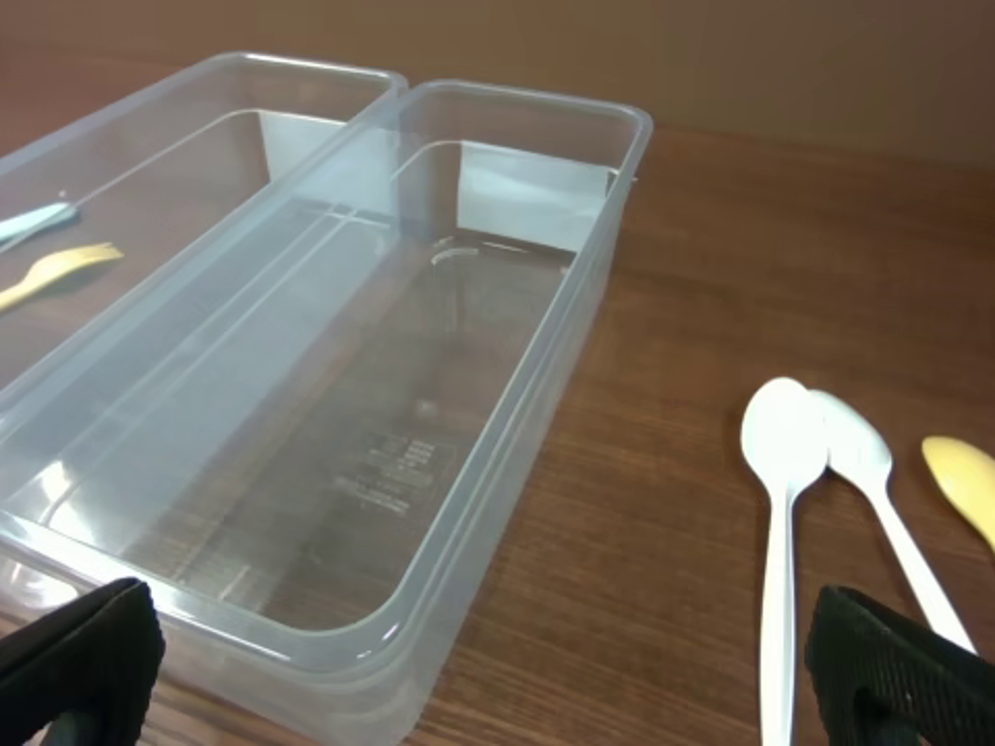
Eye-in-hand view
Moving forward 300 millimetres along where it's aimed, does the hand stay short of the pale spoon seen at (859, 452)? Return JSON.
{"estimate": false}
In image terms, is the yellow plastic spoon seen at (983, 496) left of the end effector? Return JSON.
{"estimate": false}
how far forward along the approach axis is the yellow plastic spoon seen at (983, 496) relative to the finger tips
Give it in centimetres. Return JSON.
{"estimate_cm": 16.3}
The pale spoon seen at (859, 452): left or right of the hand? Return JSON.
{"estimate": "right"}
